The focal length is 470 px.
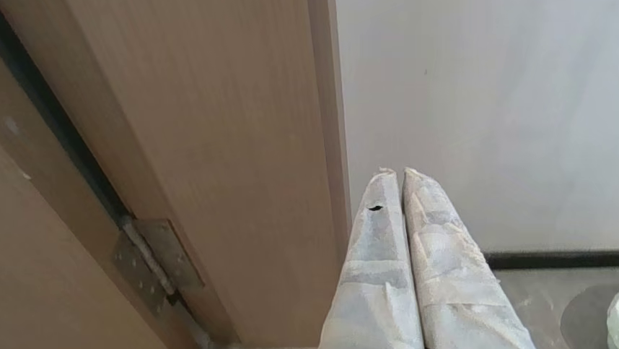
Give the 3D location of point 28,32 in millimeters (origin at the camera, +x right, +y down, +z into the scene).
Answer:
(-229, -116, 419)

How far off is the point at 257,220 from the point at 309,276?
0.129 meters

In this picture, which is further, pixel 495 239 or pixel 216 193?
pixel 495 239

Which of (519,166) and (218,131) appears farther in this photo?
(519,166)

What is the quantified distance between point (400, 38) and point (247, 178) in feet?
0.776

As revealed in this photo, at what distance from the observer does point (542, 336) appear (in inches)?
29.62

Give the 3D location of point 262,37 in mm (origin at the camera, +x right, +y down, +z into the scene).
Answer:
(-35, -105, 377)

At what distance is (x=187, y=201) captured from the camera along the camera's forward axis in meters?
0.529

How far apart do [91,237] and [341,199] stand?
0.269 metres

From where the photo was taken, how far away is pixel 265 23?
0.369m

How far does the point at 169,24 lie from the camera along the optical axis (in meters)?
0.380

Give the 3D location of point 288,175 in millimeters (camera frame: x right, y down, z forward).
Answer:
(-21, 2, 483)

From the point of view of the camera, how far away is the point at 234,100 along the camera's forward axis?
42.3 centimetres

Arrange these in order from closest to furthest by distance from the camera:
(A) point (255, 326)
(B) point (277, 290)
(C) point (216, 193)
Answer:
(C) point (216, 193), (B) point (277, 290), (A) point (255, 326)

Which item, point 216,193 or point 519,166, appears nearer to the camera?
point 216,193

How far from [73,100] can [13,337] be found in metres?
0.413

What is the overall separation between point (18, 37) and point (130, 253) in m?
0.267

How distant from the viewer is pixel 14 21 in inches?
16.33

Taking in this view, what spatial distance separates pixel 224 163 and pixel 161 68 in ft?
0.365

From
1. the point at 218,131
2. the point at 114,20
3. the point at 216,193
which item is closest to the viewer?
the point at 114,20

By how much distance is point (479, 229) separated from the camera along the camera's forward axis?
0.787 meters

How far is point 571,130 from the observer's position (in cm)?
61.6

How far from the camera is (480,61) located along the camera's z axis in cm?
55.5
